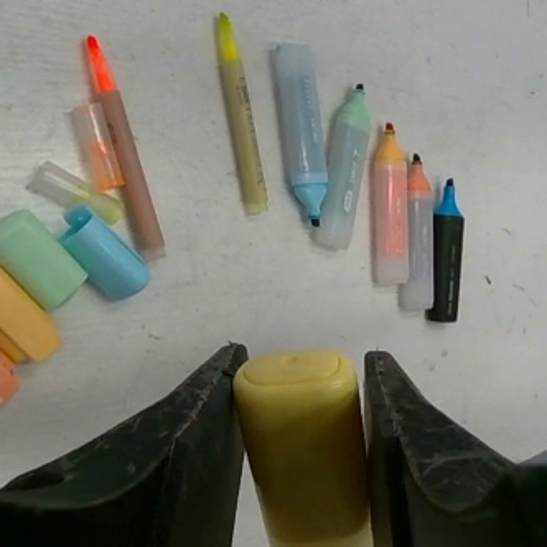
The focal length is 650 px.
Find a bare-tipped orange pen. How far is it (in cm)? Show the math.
Pixel: (149, 236)
Opposite edges: (94, 37), (154, 259)
Apparent span = √((154 − 94)² + (259 − 37)²) = 230 px
Actual span ≈ 10.6 cm
Depth = focal length × actual span ÷ apparent span = 650 × 10.6 ÷ 230 = 30.0 cm
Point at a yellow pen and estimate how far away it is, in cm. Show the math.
Pixel: (233, 74)
Opposite edges: (221, 14), (258, 213)
Apparent span = √((258 − 221)² + (213 − 14)²) = 202 px
Actual span ≈ 10.6 cm
Depth = focal length × actual span ÷ apparent span = 650 × 10.6 ÷ 202 = 34.1 cm
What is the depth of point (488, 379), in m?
0.49
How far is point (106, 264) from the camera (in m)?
0.29
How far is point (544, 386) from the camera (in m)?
0.54
